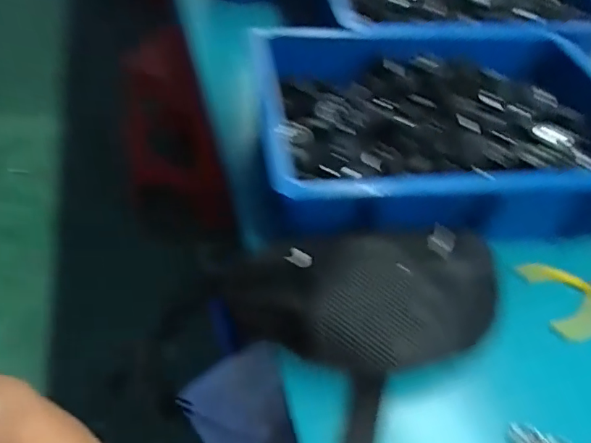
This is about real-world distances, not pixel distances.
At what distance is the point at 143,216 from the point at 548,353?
54.88 inches

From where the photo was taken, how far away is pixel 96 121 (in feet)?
4.67

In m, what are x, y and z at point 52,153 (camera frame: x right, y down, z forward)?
(-0.802, -0.226, 1.537)

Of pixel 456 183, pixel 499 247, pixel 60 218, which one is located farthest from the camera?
pixel 60 218

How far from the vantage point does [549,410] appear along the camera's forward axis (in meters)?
0.43

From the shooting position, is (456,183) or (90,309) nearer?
(456,183)

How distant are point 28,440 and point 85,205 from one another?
1.41m

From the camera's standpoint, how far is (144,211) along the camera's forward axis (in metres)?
1.60

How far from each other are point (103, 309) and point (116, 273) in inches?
5.81

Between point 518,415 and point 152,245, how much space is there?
4.758 feet

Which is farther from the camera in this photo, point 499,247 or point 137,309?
point 137,309

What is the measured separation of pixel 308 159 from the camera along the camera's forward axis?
1.767ft

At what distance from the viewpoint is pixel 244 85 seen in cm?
102.3

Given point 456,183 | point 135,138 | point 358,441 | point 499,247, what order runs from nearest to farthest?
point 358,441 → point 456,183 → point 499,247 → point 135,138

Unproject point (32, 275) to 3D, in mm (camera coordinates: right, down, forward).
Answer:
(-918, 188, 1622)

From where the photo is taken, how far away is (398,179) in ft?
1.49

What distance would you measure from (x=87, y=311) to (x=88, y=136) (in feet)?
2.08

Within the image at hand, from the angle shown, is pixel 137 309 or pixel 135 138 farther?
pixel 137 309

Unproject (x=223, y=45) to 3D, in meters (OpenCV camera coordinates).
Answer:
(-0.163, -0.396, 1.064)

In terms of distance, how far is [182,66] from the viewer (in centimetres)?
114.0

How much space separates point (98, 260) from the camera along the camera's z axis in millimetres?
1667

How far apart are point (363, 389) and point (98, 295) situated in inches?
59.37

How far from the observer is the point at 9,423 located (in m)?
0.29
